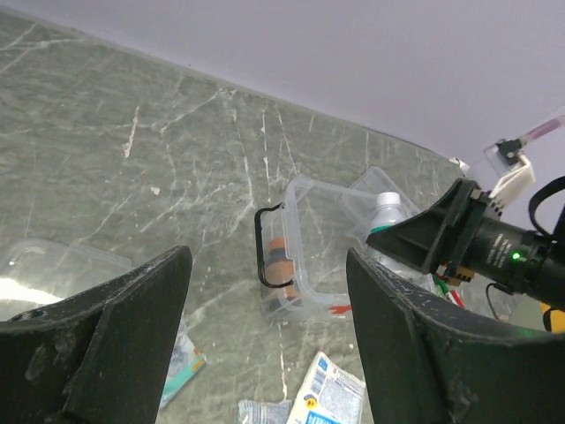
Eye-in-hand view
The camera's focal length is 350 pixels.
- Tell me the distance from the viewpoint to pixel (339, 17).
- approx. 59.3 centimeters
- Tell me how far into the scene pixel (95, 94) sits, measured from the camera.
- approx. 52.0 centimeters
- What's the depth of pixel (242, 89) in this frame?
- approx. 68.3 centimeters
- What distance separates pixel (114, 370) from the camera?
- approx. 8.5 centimeters
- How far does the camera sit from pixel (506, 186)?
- approx. 33.4 centimeters
